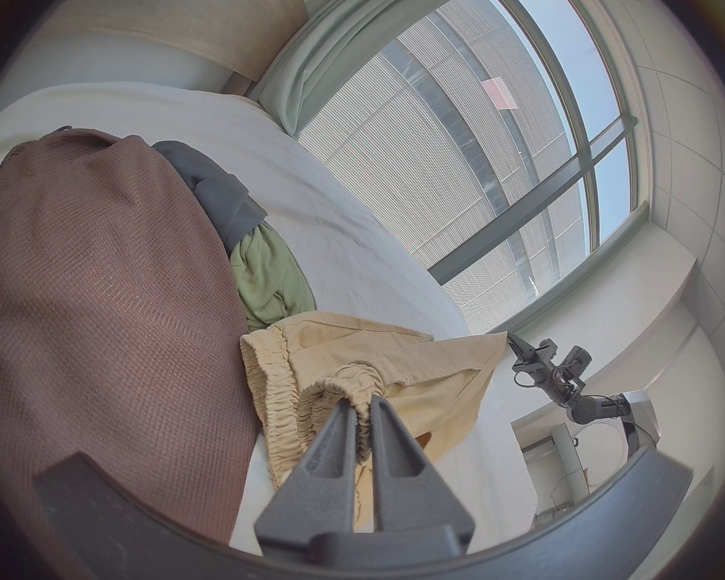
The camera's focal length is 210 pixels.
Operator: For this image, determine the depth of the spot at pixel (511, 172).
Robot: approximately 107.0 cm
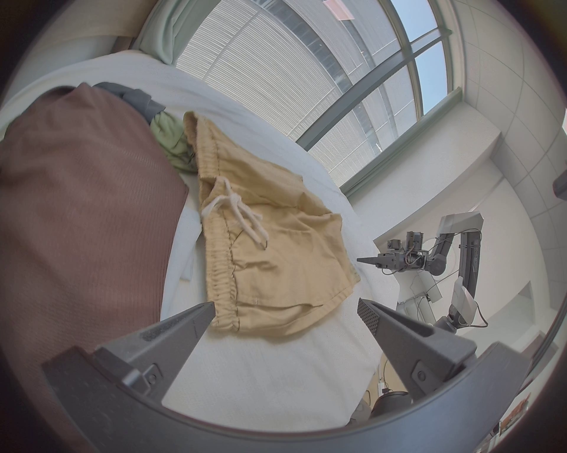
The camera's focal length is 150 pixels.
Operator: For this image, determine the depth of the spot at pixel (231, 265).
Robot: approximately 15.8 cm
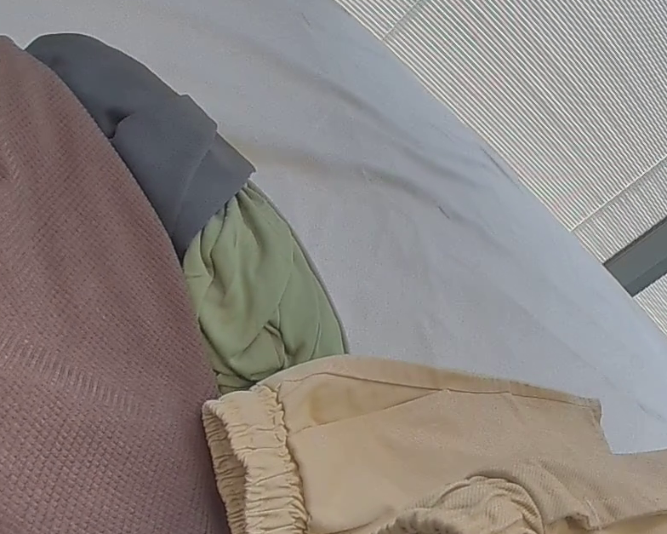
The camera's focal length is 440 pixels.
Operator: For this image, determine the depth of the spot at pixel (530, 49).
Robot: approximately 101.6 cm
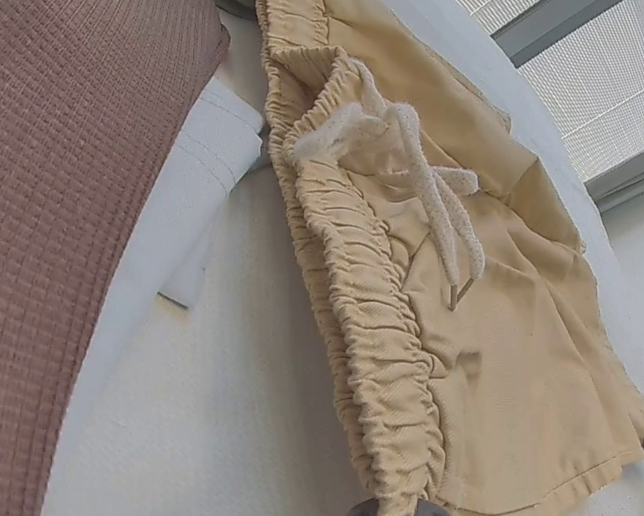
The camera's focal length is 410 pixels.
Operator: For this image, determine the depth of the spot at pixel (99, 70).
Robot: approximately 9.1 cm
